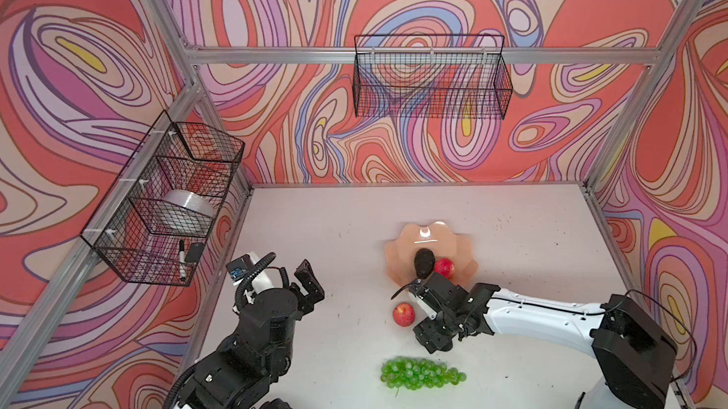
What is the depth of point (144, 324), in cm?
78.5
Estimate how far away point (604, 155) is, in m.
1.179
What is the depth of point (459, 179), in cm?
127.4
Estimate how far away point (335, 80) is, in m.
0.996
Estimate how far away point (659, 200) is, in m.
0.949
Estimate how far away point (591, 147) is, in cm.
117.9
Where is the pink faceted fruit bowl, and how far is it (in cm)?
(400, 251), 102.1 cm
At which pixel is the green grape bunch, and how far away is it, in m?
(397, 373), 0.803 m
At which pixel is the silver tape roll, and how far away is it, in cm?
(200, 203), 74.8 cm
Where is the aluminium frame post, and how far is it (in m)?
(657, 67), 0.934 m
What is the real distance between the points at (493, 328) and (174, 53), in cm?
96.2
